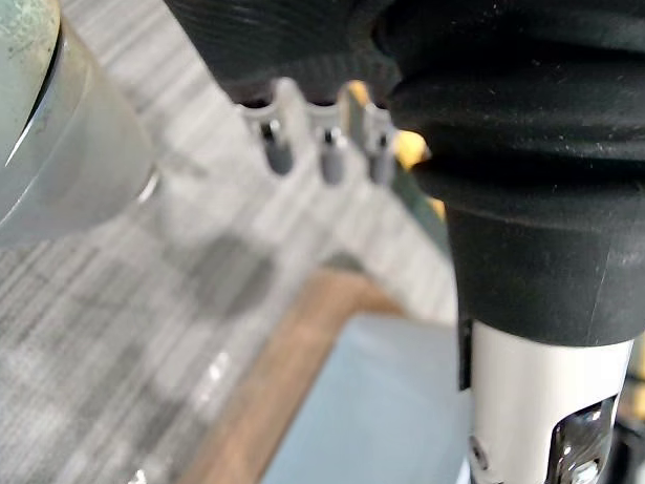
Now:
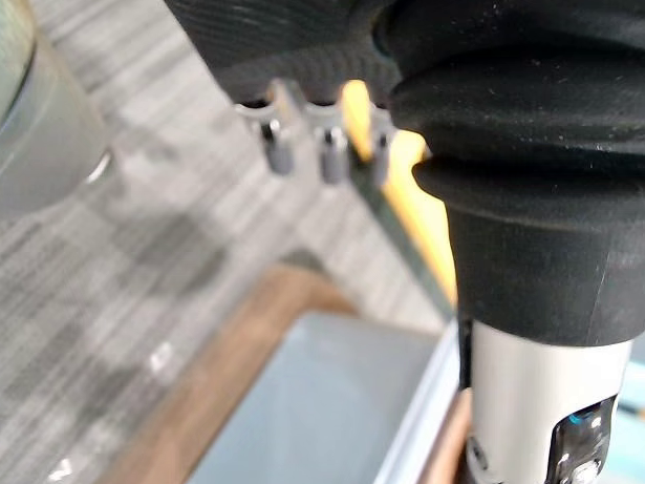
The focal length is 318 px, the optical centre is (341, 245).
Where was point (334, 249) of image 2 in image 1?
[372, 249]
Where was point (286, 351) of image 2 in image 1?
[341, 354]
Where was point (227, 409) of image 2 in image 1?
[288, 416]
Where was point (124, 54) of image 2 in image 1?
[161, 78]
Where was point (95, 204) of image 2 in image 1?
[148, 224]
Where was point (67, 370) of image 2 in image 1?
[135, 384]
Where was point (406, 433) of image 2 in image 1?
hidden
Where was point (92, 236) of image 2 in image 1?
[148, 255]
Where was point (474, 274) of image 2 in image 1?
on the gripper
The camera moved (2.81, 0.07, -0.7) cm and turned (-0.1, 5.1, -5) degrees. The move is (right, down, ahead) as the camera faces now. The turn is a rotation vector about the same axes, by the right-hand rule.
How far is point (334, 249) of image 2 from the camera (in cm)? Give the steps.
Match in image 1: (372, 249)
Lens distortion: small
Without the rotation = (372, 249) rotated by (0.1, -5.1, 5) degrees = (343, 250)
Shift in x = 343 − 334 = 9 px, too small to triangulate
Depth by eye ≈ 87.7 cm
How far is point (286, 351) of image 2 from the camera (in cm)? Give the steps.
Match in image 1: (341, 354)
Lens distortion: small
Without the rotation = (341, 354) rotated by (0.1, -5.1, 5) degrees = (303, 352)
Shift in x = 303 − 286 = 17 px
Pixels from centre = 303 − 341 = -38 px
Depth = (focal length × move right − pixels from centre × move ahead) / shift = (318 × 2.81 − (-38) × (-0.7)) / 17 = (893.58 − 26.6) / 17 = 866.98 / 17 = 51.0 cm
